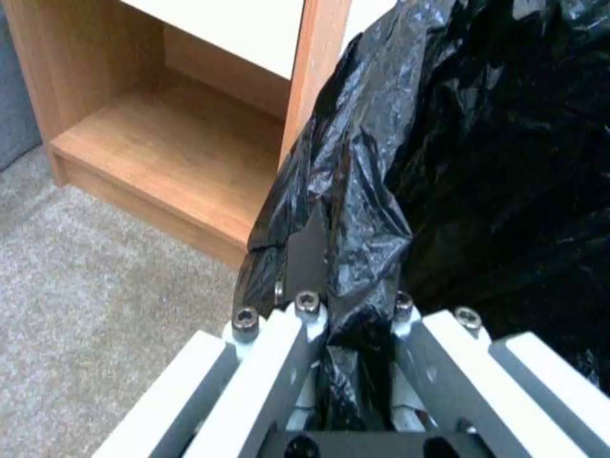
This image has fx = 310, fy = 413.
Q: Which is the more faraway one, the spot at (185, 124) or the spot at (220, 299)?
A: I'd go with the spot at (185, 124).
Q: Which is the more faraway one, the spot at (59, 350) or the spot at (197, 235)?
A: I'd go with the spot at (197, 235).
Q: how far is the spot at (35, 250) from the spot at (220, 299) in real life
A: Just about 0.279 m.
